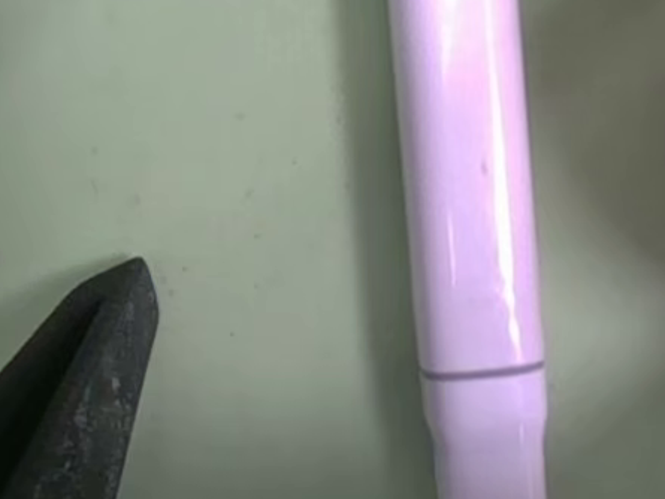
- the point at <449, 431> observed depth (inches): 5
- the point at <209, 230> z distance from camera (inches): 5
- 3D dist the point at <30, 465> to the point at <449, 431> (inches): 2
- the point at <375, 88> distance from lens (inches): 5
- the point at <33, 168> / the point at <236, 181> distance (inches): 1
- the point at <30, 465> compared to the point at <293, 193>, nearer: point at <30, 465>
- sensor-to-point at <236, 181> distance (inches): 5
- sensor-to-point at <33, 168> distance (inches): 5
